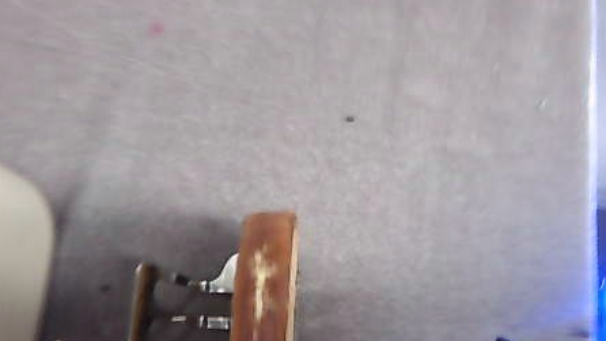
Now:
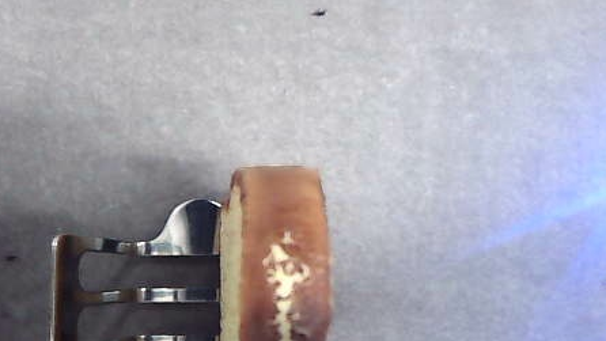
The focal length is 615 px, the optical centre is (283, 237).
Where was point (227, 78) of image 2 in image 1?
[278, 162]
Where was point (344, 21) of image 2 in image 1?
[368, 125]
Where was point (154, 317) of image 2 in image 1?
[208, 339]
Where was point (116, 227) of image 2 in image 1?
[186, 269]
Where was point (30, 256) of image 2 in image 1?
[120, 287]
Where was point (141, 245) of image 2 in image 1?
[204, 283]
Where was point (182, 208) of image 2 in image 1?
[237, 257]
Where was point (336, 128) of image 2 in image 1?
[357, 202]
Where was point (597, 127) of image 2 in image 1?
[562, 211]
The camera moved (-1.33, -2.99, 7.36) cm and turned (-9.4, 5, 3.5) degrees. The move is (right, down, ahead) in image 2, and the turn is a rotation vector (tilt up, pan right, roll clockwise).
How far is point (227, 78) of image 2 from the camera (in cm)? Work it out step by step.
In image 1: (278, 162)
Lens distortion: small
Without the rotation = (278, 162) rotated by (9.4, -5, -3.5) degrees = (215, 58)
Shift in y = 58 − 78 = -20 px
Pixels from centre = 58 − 237 = -179 px
Depth = (focal length × move down − pixels from centre × move ahead) ÷ shift = (615 × (-2.99) − (-179) × 7.36) ÷ (-20) = (-1838.85 − (-1317.44)) ÷ (-20) = -521.41 ÷ (-20) = 26.1 cm
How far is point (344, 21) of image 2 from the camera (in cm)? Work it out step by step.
In image 1: (368, 125)
Lens distortion: small
Without the rotation = (368, 125) rotated by (9.4, -5, -3.5) degrees = (306, 14)
Shift in x = 306 − 344 = -38 px
Pixels from centre = 306 − 283 = 23 px
Depth = (focal length × move right − pixels from centre × move ahead) ÷ shift = (615 × (-1.33) − 23 × 7.36) ÷ (-38) = (-817.95 − 169.28) ÷ (-38) = -987.23 ÷ (-38) = 26.0 cm
